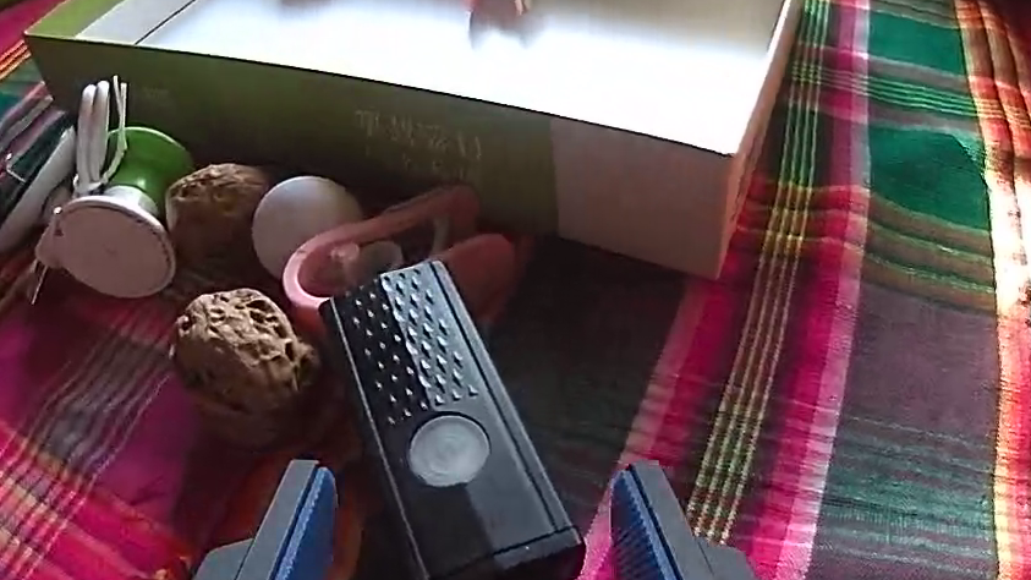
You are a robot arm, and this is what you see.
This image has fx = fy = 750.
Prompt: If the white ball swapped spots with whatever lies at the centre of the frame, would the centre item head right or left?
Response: left

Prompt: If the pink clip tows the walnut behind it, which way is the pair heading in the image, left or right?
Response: right

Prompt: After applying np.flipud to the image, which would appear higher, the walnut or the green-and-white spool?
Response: the walnut

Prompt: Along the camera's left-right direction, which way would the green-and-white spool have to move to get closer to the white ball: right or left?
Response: right

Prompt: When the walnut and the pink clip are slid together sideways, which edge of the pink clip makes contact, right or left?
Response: left

